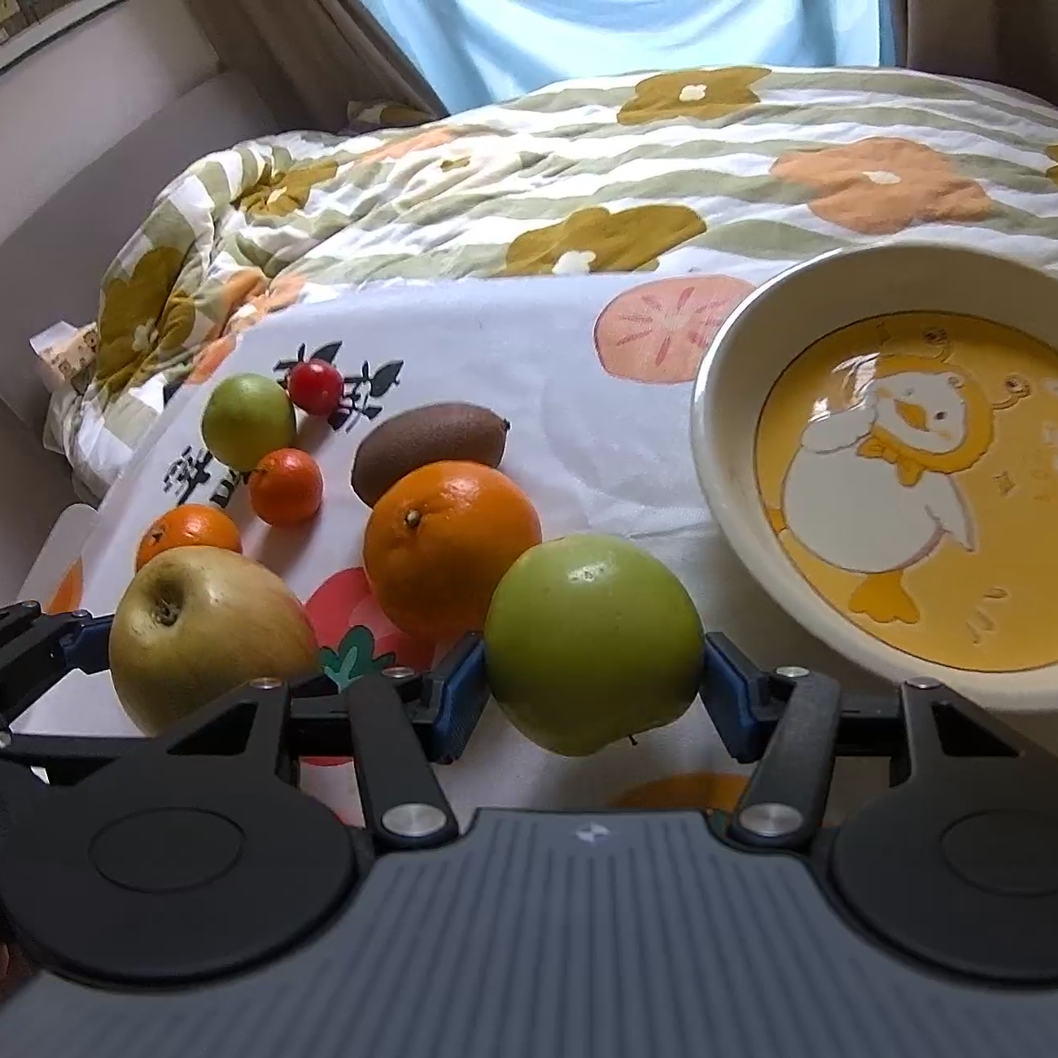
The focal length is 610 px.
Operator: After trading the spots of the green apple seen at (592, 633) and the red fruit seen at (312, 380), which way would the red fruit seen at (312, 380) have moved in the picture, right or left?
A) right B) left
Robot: A)
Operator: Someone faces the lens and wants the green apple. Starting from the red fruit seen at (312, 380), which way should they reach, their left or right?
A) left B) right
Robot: A)
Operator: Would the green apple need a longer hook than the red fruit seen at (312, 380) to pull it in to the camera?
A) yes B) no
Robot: B)
